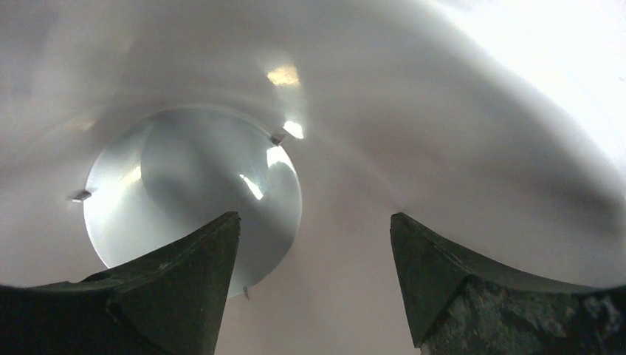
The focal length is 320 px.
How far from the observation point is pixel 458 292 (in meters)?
0.080

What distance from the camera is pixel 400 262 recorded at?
0.440ft

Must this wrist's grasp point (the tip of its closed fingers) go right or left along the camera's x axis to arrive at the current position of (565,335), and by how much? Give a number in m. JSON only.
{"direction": "right", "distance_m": 0.040}

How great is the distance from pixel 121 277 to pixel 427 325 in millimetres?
89

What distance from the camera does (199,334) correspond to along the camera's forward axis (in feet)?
0.334

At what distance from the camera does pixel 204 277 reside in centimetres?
10.5

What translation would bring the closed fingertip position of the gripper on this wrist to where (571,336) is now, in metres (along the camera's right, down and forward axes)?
(0.040, 0.006, -0.101)

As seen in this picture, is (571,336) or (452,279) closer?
(571,336)

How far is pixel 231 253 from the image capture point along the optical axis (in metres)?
0.137

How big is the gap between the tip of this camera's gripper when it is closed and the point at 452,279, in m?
0.076

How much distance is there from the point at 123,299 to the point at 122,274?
0.061 feet

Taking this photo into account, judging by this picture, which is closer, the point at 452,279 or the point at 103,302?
the point at 103,302

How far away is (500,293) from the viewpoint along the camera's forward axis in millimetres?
62

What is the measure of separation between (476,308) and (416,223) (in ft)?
0.183

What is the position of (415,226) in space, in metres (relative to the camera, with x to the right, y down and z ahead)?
(0.038, 0.017, 0.121)

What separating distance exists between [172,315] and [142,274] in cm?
1.4

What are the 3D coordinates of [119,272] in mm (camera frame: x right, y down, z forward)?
(-50, 23, 81)

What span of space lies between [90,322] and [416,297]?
3.80 inches

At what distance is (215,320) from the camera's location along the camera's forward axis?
0.117m

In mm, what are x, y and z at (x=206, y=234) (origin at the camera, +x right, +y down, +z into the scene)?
(-39, 19, 113)

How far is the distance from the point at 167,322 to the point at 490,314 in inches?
2.97

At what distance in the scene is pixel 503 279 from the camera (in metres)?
0.071

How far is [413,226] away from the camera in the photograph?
0.398 ft
